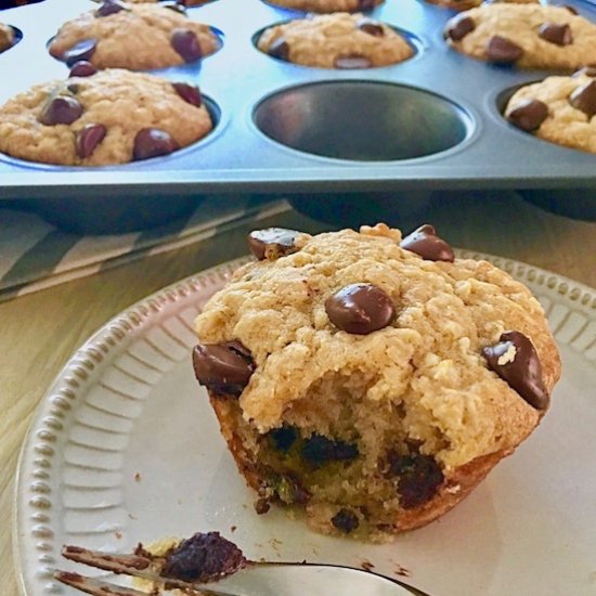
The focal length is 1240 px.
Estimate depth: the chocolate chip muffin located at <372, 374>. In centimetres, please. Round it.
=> 23 centimetres
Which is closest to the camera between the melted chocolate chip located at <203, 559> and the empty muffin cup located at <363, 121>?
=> the melted chocolate chip
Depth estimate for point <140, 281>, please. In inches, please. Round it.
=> 13 inches
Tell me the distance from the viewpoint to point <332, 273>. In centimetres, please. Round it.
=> 25 centimetres
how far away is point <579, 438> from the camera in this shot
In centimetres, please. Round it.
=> 26 centimetres
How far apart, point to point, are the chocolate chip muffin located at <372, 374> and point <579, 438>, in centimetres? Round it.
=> 6 centimetres
